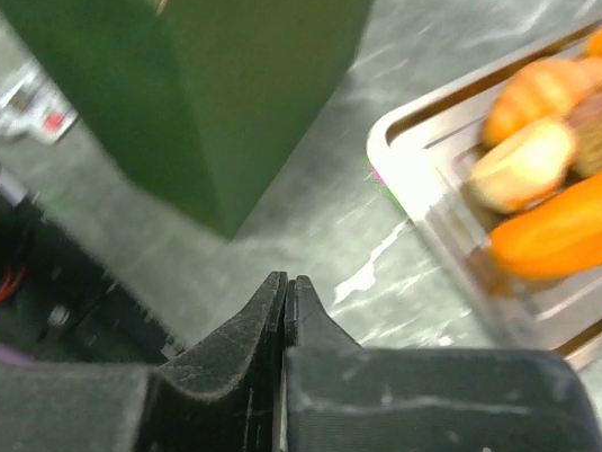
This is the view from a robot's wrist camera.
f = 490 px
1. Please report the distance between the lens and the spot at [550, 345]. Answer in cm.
I'd estimate 37.4 cm.
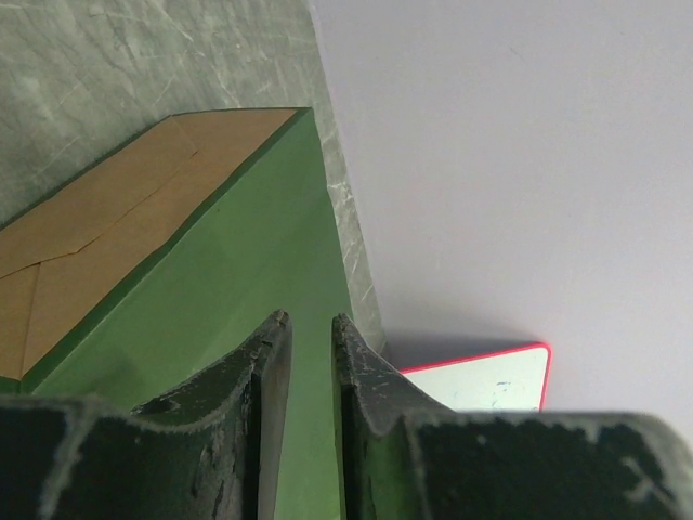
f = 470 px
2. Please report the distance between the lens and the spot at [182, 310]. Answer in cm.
I'd estimate 18.0 cm.
